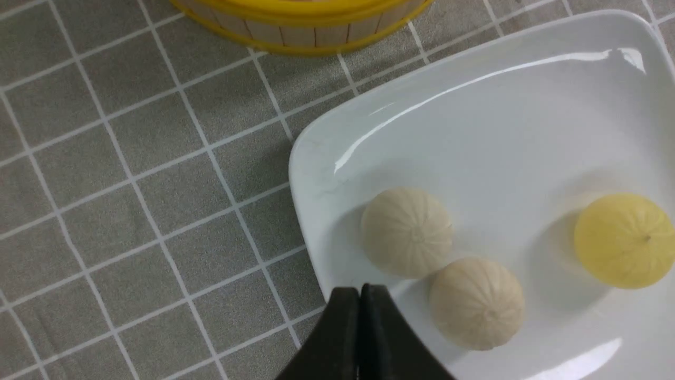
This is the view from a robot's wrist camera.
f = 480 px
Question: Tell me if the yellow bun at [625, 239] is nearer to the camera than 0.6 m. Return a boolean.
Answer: True

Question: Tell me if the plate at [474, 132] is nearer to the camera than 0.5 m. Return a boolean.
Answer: True

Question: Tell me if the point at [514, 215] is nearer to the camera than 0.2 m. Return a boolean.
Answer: False

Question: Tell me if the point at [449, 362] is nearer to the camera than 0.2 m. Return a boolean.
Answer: False

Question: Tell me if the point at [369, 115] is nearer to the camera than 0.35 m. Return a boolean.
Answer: True

